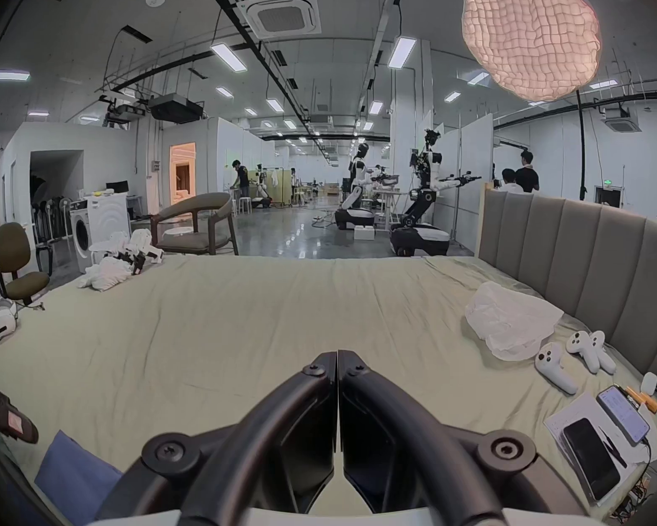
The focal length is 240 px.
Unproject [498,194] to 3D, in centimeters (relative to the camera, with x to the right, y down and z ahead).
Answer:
(76.0, -29.9, 86.0)

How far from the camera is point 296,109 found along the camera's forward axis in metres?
6.900

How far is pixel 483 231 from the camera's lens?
100.1 cm

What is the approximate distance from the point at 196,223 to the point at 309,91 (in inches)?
283.57

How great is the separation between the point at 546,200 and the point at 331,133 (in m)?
7.761

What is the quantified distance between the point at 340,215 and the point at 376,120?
458.1 centimetres

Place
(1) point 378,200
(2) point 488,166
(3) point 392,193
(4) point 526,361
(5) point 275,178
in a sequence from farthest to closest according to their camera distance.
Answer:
(5) point 275,178, (1) point 378,200, (3) point 392,193, (2) point 488,166, (4) point 526,361

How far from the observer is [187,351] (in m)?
0.440

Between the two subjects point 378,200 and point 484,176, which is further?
point 378,200

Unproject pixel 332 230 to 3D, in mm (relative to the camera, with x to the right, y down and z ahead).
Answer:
(75, -600, 4323)

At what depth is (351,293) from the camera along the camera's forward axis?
28.95 inches

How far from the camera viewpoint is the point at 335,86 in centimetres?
630.0

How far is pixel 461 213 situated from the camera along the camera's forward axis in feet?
9.950

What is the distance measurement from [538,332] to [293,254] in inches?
108.54

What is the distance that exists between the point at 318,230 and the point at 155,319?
12.739 ft

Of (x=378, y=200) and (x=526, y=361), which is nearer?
(x=526, y=361)

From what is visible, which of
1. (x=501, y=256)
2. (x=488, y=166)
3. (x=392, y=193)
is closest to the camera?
(x=501, y=256)

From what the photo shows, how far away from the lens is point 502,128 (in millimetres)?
6080

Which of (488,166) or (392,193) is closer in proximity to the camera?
(488,166)

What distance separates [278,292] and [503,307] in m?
0.637

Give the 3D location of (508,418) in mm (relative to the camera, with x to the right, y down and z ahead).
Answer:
(289, 262, 261)

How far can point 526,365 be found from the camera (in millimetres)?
360

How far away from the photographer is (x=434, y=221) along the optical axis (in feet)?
13.447
